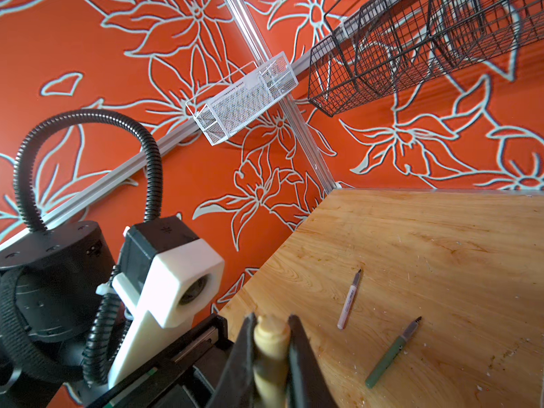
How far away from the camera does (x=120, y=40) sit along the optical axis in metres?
0.54

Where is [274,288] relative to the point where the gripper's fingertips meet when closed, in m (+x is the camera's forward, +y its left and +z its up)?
(0.492, -0.008, -0.153)

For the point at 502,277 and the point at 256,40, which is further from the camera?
the point at 256,40

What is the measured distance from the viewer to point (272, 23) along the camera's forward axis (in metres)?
0.61

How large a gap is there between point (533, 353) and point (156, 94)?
79.2 cm

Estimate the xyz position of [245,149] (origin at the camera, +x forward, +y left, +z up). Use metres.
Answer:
(0.707, 0.083, 0.159)

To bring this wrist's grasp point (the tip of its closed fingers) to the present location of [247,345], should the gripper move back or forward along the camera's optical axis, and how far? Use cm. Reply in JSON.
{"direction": "back", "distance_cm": 2.3}

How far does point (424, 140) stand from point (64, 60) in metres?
0.82

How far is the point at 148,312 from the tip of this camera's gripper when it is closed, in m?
0.06

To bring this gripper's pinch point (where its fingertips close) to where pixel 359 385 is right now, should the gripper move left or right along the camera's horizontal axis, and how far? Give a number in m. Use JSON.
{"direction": "right", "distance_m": 0.124}

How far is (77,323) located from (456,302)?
1.465ft

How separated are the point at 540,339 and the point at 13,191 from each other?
877 mm

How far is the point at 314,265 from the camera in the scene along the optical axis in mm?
573

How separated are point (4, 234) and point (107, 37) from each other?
1.495ft

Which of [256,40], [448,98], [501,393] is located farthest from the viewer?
[256,40]

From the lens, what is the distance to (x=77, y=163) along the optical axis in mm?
512

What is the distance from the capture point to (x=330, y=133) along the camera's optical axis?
2.345 feet

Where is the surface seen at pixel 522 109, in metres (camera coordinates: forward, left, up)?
(0.369, -0.409, 0.144)

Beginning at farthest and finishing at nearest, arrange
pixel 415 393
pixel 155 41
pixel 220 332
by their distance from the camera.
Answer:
pixel 155 41, pixel 415 393, pixel 220 332

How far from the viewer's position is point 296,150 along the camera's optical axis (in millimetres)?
799

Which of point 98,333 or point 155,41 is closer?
point 98,333

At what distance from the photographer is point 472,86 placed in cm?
39.7

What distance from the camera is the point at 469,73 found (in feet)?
1.28

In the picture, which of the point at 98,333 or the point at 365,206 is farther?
the point at 365,206

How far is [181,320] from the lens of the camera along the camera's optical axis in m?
0.12

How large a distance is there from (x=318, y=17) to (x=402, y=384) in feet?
2.15

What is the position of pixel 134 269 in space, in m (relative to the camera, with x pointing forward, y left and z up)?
(0.118, 0.071, -0.031)
